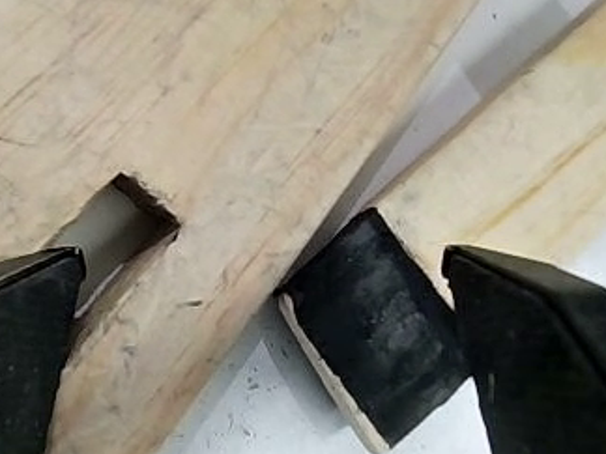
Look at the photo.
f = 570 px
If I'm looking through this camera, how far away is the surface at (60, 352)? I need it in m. Measured from the camera, the surface at (60, 352) is 0.086 m away.
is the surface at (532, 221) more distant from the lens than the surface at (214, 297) yes
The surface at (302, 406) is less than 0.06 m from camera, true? no
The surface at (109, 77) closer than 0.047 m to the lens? no
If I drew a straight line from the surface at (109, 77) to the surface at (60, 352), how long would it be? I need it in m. A straight line from the surface at (109, 77) to the surface at (60, 352) would be 0.051 m long.
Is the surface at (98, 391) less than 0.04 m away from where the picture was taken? no
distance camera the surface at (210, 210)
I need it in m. The distance from the camera to the surface at (210, 210) is 0.104 m.
